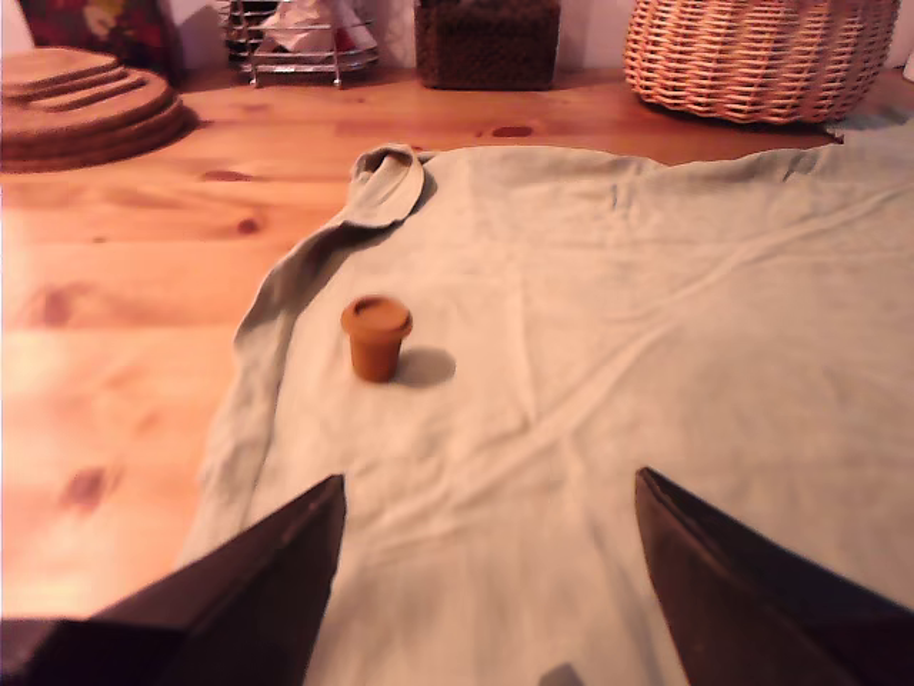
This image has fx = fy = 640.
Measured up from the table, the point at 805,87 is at 3.9 cm.
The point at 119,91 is 3.4 cm above the table.
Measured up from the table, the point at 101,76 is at 4.3 cm.
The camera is 18.8 cm above the table.
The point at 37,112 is 3.4 cm above the table.
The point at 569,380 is 0.0 cm above the table.
